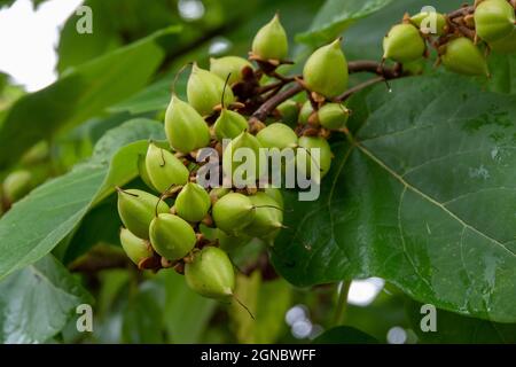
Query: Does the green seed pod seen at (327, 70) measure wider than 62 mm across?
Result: no
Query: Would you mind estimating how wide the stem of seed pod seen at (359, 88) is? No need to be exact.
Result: About 4 mm across.
